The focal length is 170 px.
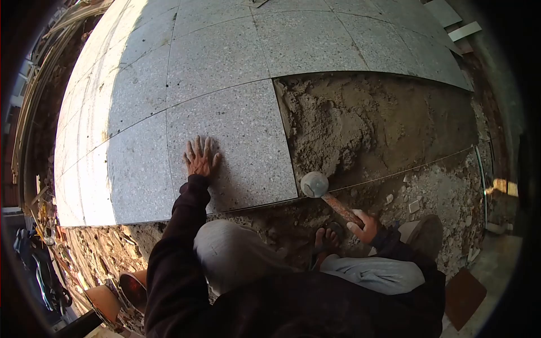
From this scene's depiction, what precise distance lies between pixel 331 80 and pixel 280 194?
1.531 ft

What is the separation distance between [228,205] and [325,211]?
0.324m

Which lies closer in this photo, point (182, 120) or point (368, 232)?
point (368, 232)

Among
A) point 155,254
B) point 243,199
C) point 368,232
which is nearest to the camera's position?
point 155,254

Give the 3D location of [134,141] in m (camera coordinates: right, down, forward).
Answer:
(-0.531, -0.129, 0.539)

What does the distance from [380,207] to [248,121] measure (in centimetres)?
58.8

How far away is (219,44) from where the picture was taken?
0.538 meters

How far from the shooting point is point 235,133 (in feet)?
1.709

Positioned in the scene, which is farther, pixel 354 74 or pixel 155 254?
pixel 354 74

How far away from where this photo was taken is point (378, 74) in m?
0.538

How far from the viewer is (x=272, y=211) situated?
1.822 ft

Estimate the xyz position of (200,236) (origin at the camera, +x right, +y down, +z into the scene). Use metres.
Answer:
(-0.131, 0.124, 0.310)

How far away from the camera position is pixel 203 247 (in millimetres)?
292

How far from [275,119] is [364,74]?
0.432 meters

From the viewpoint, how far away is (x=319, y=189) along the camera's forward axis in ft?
1.203

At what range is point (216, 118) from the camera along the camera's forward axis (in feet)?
1.723

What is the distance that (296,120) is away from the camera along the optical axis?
1.764ft

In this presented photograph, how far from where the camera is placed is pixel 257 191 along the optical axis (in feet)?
1.689

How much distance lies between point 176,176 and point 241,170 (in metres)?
0.227

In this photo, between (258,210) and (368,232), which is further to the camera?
(258,210)

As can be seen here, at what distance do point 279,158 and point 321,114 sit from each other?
21.3 centimetres

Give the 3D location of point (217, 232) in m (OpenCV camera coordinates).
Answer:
(-0.093, 0.109, 0.300)

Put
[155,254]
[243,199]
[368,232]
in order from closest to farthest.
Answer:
[155,254] → [368,232] → [243,199]
